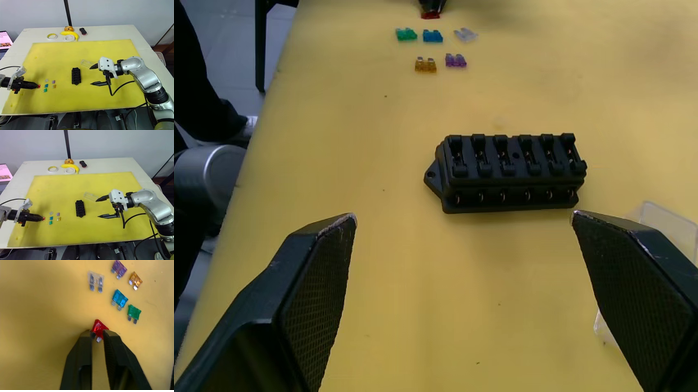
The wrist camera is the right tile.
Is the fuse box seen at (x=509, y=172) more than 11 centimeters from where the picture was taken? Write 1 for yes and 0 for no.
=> 1
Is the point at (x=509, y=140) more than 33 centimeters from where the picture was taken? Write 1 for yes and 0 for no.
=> 0
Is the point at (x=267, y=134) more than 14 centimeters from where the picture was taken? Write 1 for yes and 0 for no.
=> 1
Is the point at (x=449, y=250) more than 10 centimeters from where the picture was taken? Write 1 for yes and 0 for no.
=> 1
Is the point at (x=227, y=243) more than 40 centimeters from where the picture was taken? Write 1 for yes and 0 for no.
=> 0
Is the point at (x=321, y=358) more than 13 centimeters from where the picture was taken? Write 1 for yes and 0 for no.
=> 0
